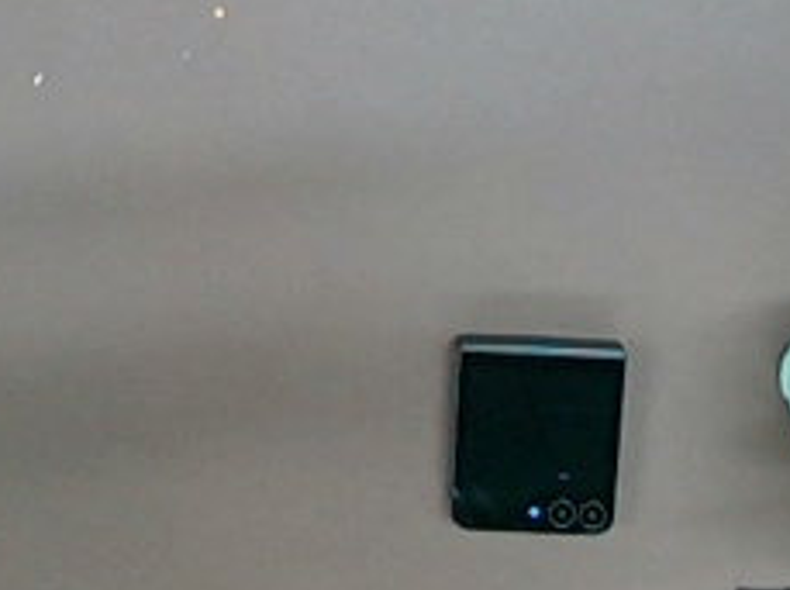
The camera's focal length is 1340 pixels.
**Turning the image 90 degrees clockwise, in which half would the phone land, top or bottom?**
Bottom.

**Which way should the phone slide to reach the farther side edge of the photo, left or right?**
Left.

